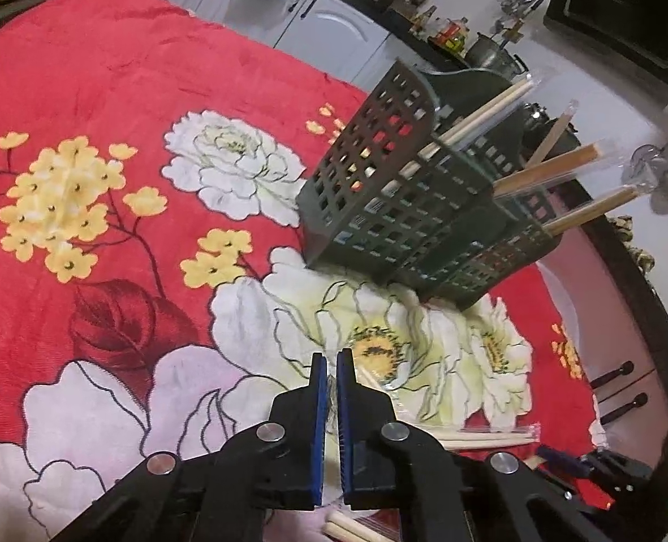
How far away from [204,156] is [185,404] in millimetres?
157

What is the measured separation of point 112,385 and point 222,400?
0.044m

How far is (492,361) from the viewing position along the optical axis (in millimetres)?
279

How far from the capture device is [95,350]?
4.17 inches

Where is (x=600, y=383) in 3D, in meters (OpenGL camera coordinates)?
(0.418, -0.170, -0.404)

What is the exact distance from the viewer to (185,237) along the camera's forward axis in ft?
0.541

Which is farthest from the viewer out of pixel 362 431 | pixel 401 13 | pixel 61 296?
pixel 401 13

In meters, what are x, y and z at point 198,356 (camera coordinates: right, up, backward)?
(-0.055, -0.034, -0.131)

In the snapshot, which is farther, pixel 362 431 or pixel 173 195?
pixel 173 195

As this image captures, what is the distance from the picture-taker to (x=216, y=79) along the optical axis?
279mm

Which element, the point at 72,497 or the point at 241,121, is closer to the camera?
the point at 72,497

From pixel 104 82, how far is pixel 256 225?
168 millimetres

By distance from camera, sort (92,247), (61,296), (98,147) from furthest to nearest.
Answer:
(98,147), (92,247), (61,296)

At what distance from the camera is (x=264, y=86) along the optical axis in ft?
1.070

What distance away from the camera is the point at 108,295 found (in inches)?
4.82

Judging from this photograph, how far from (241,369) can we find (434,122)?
0.139 meters

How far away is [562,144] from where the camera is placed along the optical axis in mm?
1004

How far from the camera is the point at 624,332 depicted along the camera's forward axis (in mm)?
404

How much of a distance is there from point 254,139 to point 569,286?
1.843 ft

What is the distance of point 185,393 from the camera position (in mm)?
118

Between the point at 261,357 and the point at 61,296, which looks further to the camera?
the point at 261,357

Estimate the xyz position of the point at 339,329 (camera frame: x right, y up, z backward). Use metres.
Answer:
(0.003, -0.032, -0.189)

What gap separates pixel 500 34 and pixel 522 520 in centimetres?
218.3
